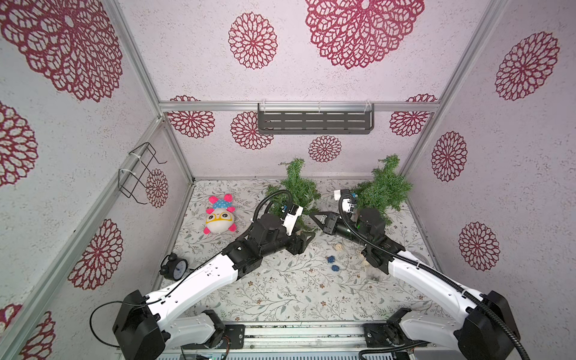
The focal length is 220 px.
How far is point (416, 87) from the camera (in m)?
0.904
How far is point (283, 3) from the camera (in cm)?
70.3
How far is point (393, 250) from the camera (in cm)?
57.9
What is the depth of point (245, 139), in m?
1.099
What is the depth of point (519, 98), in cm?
65.1
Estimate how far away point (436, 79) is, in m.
0.885
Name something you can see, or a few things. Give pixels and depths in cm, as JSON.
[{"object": "clear plastic battery box", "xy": [373, 274], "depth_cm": 89.2}, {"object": "black alarm clock", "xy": [173, 267], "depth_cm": 83.8}, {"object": "metal base rail", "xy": [279, 340], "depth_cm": 75.6}, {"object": "white pink plush toy", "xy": [220, 218], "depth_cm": 97.5}]
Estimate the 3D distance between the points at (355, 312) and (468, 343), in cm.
41.1
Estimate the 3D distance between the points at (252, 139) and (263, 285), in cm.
67.2
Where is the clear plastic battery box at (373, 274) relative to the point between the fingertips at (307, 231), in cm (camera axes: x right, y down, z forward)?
27.6, 19.6, 15.9
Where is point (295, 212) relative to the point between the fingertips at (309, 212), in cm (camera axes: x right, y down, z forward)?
-4.8, -0.3, -8.7
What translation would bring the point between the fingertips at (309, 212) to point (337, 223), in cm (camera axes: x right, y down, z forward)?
7.9, 2.9, -6.6
